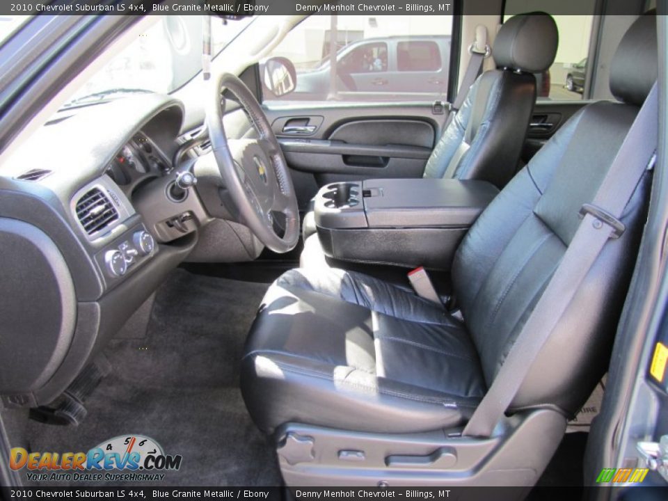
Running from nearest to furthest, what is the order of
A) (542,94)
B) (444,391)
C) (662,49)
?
(662,49)
(444,391)
(542,94)

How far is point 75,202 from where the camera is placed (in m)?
1.21

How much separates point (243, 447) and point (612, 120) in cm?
136

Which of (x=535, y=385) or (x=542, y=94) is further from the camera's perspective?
(x=542, y=94)

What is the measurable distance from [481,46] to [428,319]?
5.67 ft

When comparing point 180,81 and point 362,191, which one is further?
point 180,81

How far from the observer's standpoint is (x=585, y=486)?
1.08 m

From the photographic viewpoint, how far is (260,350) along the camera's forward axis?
117cm

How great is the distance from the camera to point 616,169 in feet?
3.08

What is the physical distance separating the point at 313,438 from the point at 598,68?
2.78m

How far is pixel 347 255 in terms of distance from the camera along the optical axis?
5.57 feet

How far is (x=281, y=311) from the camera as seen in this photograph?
1.33 m

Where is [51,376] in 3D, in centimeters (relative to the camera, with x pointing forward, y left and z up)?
(130, 69, -31)

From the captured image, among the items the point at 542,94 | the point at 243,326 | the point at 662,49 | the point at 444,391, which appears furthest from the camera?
the point at 542,94

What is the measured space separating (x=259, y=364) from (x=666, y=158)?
85 centimetres

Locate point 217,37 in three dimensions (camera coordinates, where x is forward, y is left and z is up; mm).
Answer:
(2447, 540, 989)

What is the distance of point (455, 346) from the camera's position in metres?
1.35

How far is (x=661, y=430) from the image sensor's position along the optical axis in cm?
89

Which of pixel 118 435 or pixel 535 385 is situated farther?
pixel 118 435

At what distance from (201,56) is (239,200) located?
1.24m

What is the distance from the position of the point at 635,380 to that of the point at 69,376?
1.26 meters

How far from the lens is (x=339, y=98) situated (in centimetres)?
298

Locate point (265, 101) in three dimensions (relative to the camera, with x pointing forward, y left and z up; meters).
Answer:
(2.88, 0.37, 0.81)
